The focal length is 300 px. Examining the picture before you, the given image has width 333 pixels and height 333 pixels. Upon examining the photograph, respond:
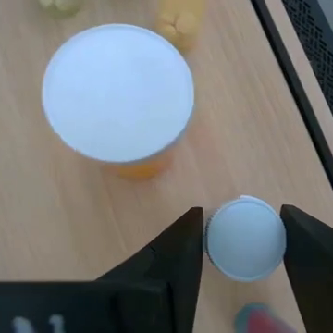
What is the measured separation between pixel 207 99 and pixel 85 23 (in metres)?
0.077

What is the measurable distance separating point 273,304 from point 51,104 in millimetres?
134

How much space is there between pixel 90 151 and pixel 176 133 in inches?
0.99

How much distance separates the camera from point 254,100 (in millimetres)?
164

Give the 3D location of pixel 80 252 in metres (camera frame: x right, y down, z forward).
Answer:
(-0.040, 0.041, 0.149)

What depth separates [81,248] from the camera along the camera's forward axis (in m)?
0.150

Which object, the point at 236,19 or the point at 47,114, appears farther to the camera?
the point at 236,19

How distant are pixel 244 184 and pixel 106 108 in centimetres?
9.1

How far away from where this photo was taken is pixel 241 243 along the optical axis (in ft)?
0.308

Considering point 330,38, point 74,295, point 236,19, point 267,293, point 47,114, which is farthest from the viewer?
point 330,38

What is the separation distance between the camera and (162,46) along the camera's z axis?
0.095 meters

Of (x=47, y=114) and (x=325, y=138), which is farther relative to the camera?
(x=325, y=138)

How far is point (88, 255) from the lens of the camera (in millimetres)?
149

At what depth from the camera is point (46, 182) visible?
155 mm

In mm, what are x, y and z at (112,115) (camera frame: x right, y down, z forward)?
(-15, -15, 91)

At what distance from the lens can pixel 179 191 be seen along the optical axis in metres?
0.155

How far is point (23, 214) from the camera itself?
0.152 meters
